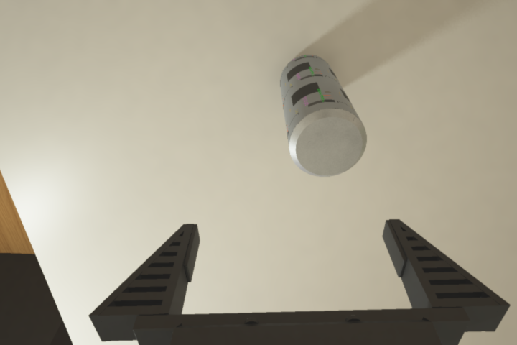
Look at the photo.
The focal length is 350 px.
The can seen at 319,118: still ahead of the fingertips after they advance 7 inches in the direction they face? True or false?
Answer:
false
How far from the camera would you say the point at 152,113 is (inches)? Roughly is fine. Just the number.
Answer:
14
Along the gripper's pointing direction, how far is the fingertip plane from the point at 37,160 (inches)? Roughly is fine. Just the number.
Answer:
8
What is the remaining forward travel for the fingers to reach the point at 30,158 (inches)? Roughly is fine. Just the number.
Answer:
8
